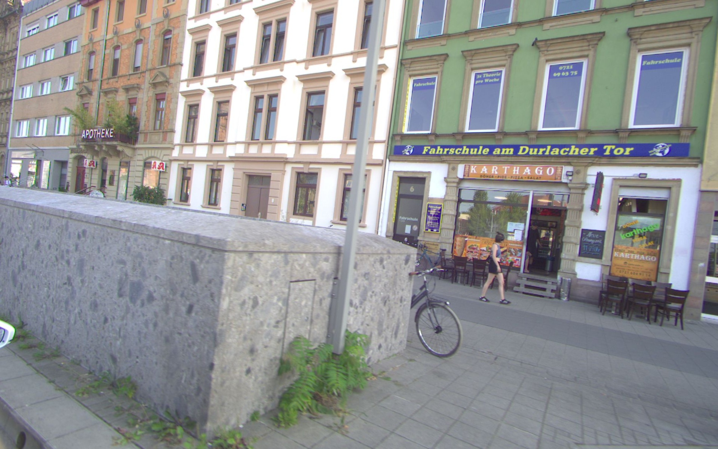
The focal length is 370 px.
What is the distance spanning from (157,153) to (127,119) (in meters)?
4.87

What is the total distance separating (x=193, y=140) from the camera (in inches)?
845

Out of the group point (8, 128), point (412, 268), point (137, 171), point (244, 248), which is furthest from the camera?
point (8, 128)

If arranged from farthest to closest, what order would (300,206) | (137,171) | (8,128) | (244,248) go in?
(8,128) > (137,171) > (300,206) > (244,248)

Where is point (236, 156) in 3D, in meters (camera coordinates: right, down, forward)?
(-6.20, -3.77, 18.43)

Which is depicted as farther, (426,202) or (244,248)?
(426,202)

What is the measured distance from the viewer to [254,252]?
238 cm

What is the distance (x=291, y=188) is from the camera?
16.8 meters

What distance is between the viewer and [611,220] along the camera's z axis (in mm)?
10595

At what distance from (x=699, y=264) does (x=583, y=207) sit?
9.73 feet

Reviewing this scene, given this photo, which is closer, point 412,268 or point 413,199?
point 412,268

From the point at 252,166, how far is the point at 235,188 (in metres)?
1.50

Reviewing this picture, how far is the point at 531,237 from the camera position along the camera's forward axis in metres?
13.5

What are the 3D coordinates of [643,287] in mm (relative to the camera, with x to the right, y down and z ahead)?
(6575, 1188, 8583)

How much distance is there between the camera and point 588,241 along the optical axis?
10.8m

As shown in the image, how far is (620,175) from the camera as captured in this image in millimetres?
10528

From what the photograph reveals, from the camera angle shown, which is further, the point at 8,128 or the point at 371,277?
the point at 8,128

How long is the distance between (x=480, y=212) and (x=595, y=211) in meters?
7.77

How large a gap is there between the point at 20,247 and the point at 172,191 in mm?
19204

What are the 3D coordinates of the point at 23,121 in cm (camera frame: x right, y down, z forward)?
(-3084, -993, 3379)

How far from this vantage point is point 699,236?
31.3 feet

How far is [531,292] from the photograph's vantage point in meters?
10.9

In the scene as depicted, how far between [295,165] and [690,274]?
1407cm
